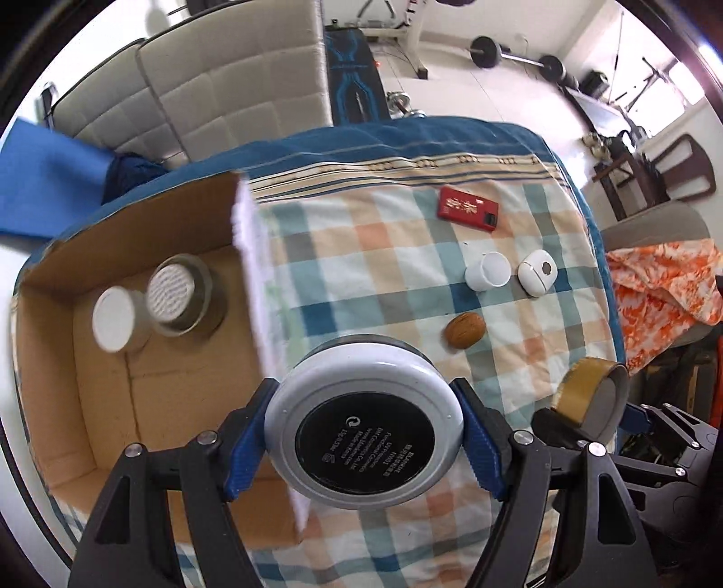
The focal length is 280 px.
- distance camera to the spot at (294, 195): 0.262 meters.
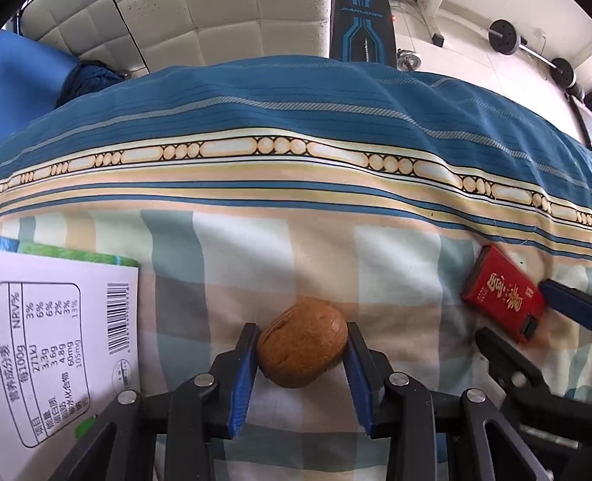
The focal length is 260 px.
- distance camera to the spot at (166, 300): 0.117 meters.
